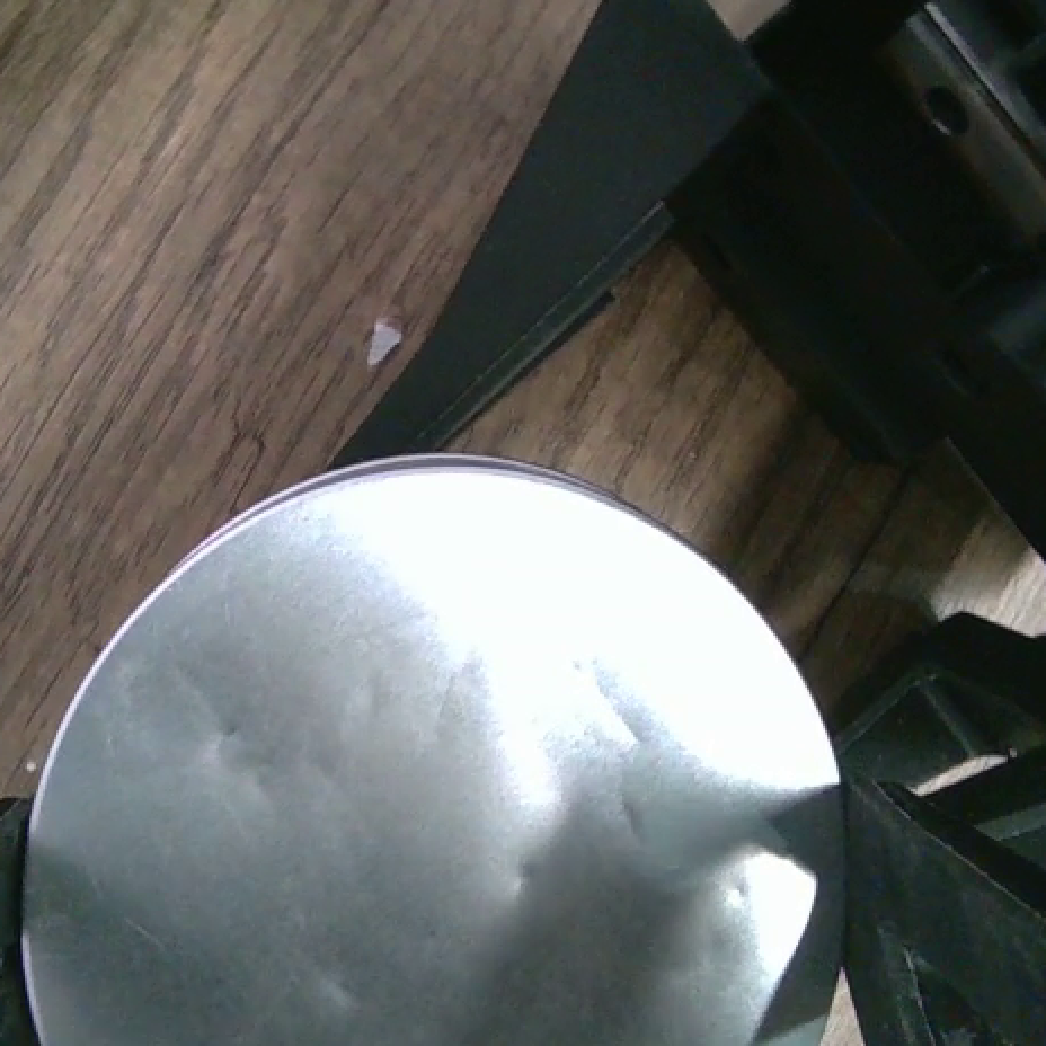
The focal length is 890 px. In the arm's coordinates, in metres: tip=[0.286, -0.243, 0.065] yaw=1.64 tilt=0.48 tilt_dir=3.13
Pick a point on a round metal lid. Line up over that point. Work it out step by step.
Round metal lid: at (447, 767)
Where the gripper would land: (449, 843)
Offset right in the image ≈ 0.000 m
Offset up in the image ≈ 0.011 m
Image right, in the arm's axes = (cos(yaw), sin(yaw)) = (cos(1.64), sin(1.64)) = (-0.069, 0.998)
Image up, in the arm's axes = (-sin(yaw), cos(yaw)) = (-0.998, -0.069)
Move = offset right × image right + offset up × image up = 0.000 × (-0.069, 0.998) + 0.011 × (-0.998, -0.069) = (-0.011, -0.001) m
Target = tip + move = (0.286, -0.243) + (-0.011, -0.001) = (0.275, -0.244) m
Distance to move = √((-0.011)² + (-0.001)²) = 0.011 m
Lined up to begin with (within 0.02 m)? 0.011 < 0.02, so yes
